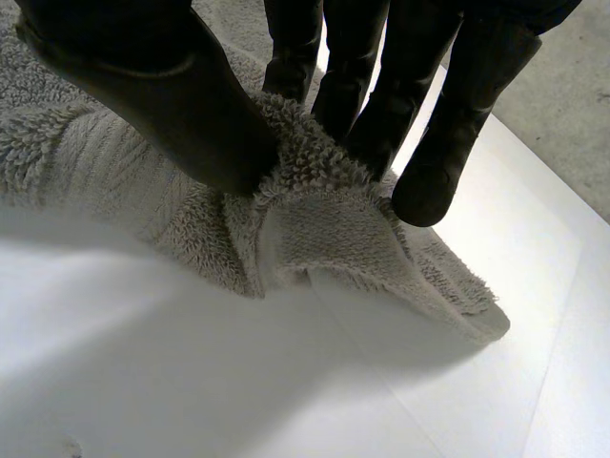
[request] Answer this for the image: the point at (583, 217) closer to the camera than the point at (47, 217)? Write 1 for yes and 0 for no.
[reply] 0
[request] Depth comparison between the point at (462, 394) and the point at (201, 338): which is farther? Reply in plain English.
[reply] The point at (462, 394) is further.
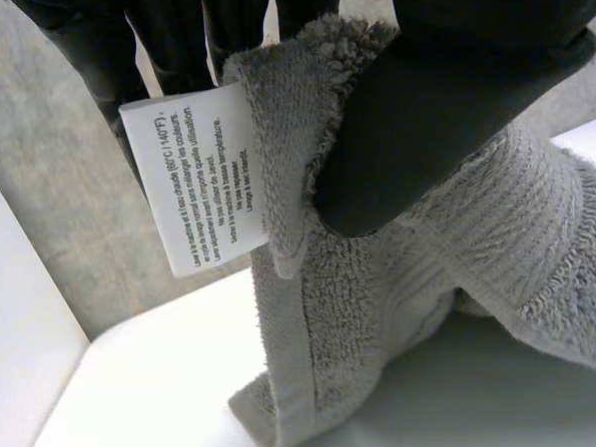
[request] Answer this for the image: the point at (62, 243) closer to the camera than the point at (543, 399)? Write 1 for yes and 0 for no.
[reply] 0
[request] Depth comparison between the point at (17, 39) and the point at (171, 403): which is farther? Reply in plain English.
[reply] The point at (17, 39) is further.
